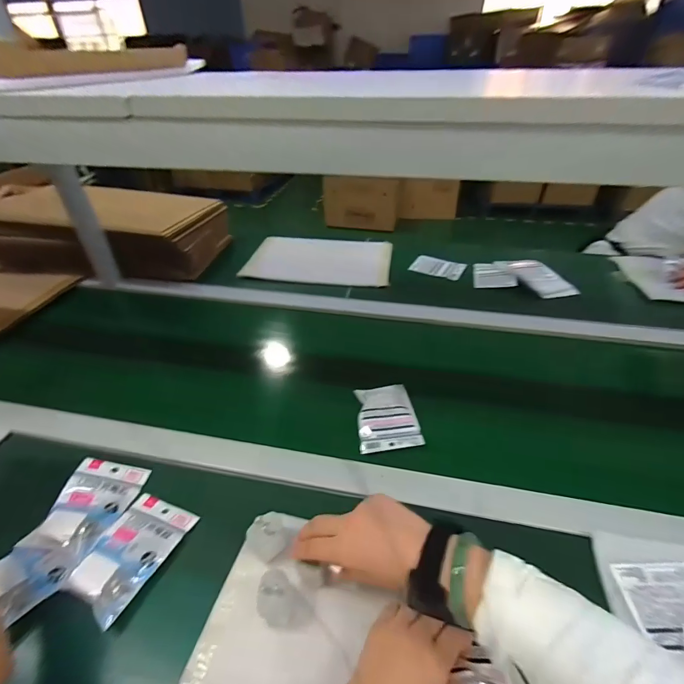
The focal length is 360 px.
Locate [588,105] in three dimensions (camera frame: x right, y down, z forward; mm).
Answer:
(696, -667, 1021)

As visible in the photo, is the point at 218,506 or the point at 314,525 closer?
the point at 314,525

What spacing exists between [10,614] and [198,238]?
2.752ft

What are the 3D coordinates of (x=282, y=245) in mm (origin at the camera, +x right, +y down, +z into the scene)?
(-181, -297, 1111)

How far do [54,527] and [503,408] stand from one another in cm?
115.7

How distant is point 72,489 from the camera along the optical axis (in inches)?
19.72

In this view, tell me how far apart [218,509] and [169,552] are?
0.238 feet

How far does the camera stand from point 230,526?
0.496m

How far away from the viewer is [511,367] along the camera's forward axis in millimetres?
1169

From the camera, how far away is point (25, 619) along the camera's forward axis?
1.329 ft

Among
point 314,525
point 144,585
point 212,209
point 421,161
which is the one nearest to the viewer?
point 314,525

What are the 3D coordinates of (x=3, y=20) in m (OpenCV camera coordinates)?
(-0.623, -0.593, 0.667)

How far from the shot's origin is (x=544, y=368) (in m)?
1.117

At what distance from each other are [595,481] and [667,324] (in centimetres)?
46.2

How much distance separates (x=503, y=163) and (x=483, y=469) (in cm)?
105.9

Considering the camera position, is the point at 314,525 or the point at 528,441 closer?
the point at 314,525

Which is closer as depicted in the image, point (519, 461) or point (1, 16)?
point (1, 16)

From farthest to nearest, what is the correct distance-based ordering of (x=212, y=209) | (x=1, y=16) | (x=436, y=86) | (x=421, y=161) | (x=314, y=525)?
(x=421, y=161) → (x=436, y=86) → (x=212, y=209) → (x=1, y=16) → (x=314, y=525)

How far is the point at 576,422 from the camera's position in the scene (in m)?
1.065

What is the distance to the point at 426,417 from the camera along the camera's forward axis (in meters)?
1.290

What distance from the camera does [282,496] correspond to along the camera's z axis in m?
0.545

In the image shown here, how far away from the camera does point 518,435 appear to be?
3.806ft

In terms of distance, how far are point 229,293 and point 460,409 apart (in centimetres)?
85.5
